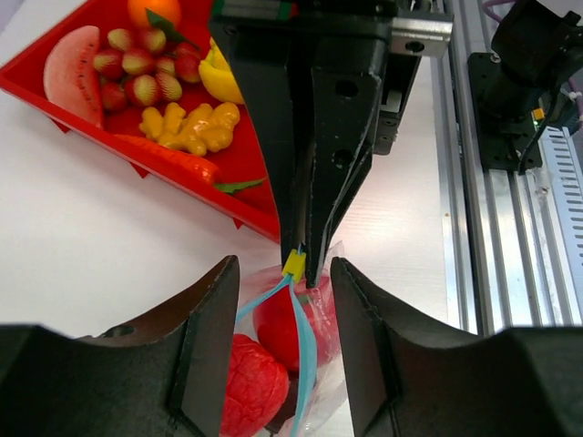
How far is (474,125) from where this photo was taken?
1.536 feet

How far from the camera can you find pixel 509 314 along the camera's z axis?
36.5 cm

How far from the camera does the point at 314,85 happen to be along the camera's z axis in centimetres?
11.4

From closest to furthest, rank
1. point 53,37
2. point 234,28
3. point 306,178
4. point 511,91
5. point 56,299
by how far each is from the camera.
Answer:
point 234,28 → point 306,178 → point 56,299 → point 511,91 → point 53,37

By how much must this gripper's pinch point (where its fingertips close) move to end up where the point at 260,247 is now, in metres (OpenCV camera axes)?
(-0.036, 0.010, 0.258)

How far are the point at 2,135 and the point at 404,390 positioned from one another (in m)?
0.63

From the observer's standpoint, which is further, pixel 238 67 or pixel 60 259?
pixel 60 259

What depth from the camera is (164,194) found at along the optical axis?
44.2cm

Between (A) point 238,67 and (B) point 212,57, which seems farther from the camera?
(B) point 212,57

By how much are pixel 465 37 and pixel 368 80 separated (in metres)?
0.56

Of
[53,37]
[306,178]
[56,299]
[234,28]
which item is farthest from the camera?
[53,37]

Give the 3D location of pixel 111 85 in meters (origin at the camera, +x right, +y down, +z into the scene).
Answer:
(-0.244, -0.184, 0.473)

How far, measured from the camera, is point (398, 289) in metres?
0.38

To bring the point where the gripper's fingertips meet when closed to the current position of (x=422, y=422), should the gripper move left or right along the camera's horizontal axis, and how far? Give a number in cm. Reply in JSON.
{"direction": "right", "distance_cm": 2.4}

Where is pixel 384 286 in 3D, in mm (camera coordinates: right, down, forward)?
(99, 69, 382)

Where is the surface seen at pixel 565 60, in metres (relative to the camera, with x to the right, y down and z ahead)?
(0.270, -0.160, 0.349)

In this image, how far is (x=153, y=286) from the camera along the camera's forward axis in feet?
1.28

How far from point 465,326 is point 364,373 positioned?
0.32m

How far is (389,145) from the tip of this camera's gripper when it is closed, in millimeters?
89

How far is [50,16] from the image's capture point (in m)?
0.60

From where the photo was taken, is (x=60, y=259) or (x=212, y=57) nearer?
(x=60, y=259)

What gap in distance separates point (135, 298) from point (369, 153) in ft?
1.03

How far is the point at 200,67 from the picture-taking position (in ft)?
1.53

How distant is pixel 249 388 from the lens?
0.23m

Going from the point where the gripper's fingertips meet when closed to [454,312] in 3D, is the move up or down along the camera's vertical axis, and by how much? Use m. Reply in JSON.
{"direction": "down", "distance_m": 0.075}

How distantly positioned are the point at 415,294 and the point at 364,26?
32.3cm

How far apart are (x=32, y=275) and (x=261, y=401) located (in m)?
0.33
